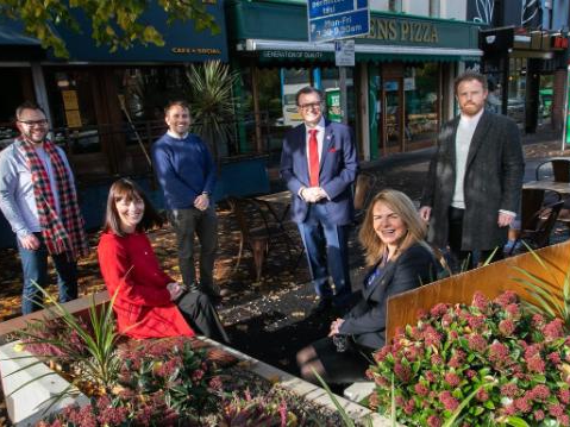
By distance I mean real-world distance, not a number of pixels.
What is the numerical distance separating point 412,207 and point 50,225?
2391 mm

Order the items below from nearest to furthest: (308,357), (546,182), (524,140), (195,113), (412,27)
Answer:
(308,357)
(546,182)
(195,113)
(412,27)
(524,140)

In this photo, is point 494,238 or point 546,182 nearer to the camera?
point 494,238

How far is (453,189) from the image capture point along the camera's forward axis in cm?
343

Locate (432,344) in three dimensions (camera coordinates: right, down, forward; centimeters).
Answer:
(56, 50, 192)

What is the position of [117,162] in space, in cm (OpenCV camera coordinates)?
(-306, -93, 921)

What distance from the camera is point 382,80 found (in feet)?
45.2

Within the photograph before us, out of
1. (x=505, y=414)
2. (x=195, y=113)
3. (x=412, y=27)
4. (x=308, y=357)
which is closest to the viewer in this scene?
(x=505, y=414)

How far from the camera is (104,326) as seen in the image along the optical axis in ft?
7.42

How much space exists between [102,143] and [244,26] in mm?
3621

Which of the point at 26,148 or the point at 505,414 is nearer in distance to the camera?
the point at 505,414

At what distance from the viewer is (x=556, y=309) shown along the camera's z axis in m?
2.48

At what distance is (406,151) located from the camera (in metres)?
15.0

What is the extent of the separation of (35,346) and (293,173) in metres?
2.27

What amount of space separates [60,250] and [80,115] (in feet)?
20.1

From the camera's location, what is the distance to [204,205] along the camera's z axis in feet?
13.5

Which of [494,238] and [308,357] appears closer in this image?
[308,357]

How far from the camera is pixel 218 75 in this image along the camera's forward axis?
8735 millimetres

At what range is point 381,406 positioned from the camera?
1.93 m

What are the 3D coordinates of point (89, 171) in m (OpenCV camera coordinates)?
(-3.41, -0.73, 8.83)

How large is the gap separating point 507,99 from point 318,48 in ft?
34.6

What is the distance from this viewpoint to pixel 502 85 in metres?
18.0

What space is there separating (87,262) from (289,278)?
99.6 inches
